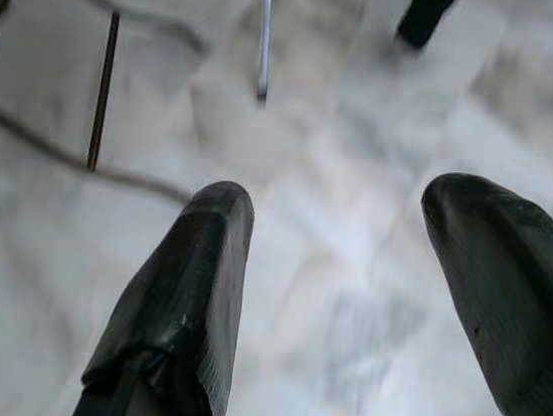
[INFO] measured depth of the surface at x=437, y=119 (cm): 100
[INFO] farther from viewpoint the surface at x=447, y=226 vs the surface at x=340, y=355: surface at x=340, y=355
[INFO] distance camera to the surface at x=233, y=59 (cm): 104
[INFO] estimated depth of the surface at x=408, y=133 (cm): 97
[INFO] the surface at x=340, y=355–the surface at x=437, y=119 distance (cm): 62
[INFO] the surface at x=195, y=181 z distance from camera (cm): 86
[INFO] d(the surface at x=193, y=133, the surface at x=233, y=59) (cm): 25
[INFO] distance camera to the surface at x=193, y=133 (cm): 92
